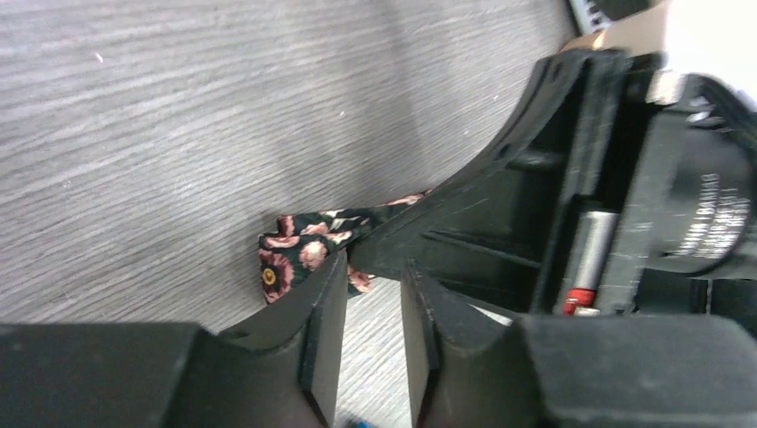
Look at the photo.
the fabric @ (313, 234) camera depth: 167 mm
the fabric L/R of the gripper: Left
